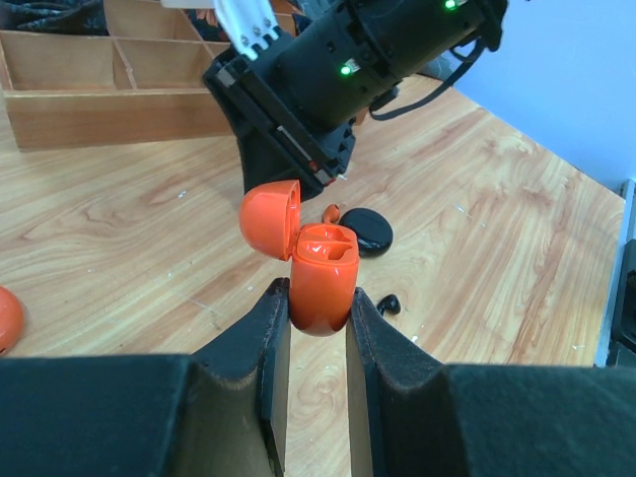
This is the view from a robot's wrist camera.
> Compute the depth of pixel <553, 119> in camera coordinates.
67.5 cm.
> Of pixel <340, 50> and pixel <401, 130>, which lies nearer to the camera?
Pixel <340, 50>.
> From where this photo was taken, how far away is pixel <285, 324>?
10.9 cm.
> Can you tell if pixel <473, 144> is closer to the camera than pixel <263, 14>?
No.
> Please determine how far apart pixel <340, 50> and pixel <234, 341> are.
17.1 cm.
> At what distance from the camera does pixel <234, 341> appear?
8.9 cm.
